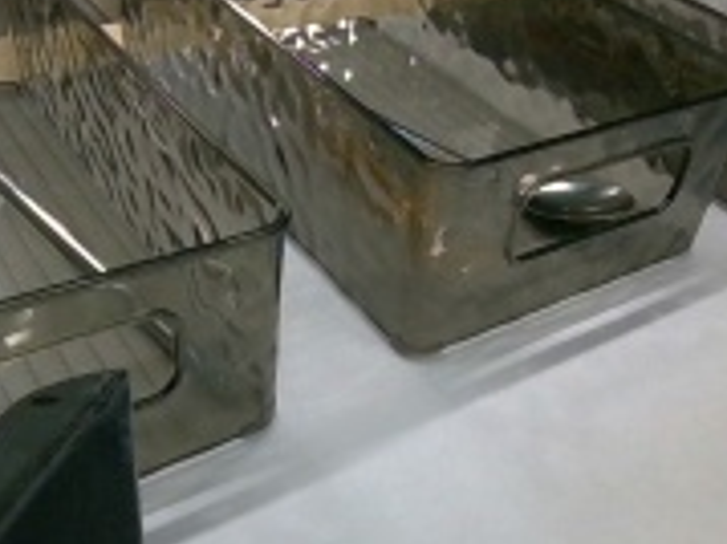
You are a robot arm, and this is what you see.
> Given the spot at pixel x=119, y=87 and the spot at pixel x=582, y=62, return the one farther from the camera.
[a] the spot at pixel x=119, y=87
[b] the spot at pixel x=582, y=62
b
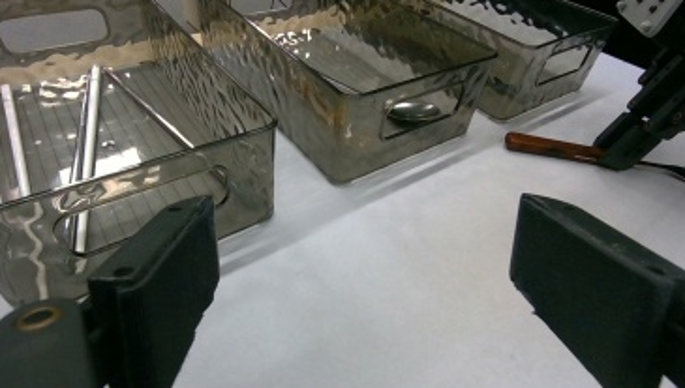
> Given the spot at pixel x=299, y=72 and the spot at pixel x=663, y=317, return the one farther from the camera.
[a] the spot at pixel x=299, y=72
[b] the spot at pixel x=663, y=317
a
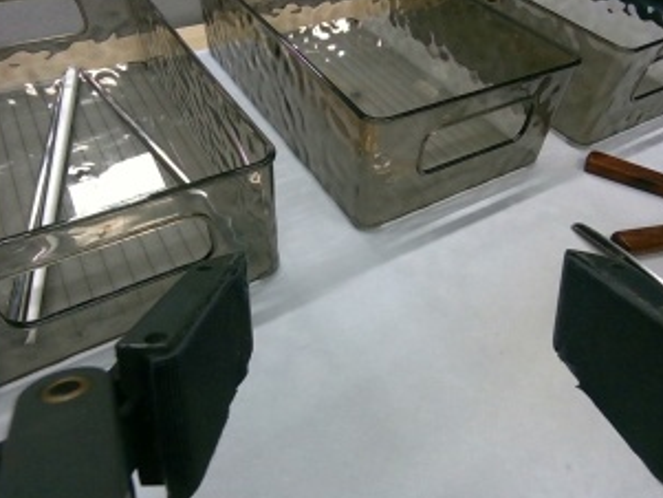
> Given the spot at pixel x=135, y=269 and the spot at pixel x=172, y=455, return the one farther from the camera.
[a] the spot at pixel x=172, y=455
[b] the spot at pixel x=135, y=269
b
